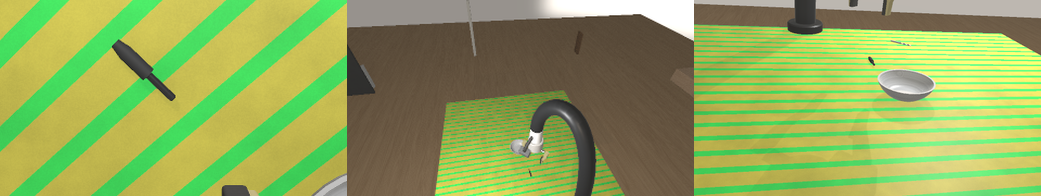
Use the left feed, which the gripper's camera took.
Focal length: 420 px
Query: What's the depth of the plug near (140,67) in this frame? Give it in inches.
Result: 8.1 in, roughly.
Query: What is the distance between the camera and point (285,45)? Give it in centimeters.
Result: 21.2 cm from the camera.
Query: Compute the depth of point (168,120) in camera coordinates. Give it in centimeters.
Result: I'd estimate 22.2 cm.
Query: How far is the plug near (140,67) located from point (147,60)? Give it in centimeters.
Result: It comes to 0.9 cm.
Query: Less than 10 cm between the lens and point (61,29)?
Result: no
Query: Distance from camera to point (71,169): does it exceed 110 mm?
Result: yes
